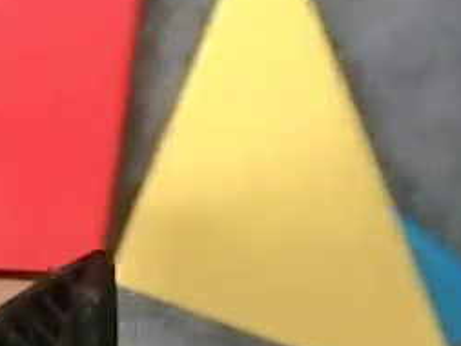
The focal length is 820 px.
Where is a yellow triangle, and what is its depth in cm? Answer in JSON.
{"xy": [263, 224], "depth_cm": 14.4}
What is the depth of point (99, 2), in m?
0.13
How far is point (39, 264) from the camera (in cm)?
14.1
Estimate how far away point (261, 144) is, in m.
0.14
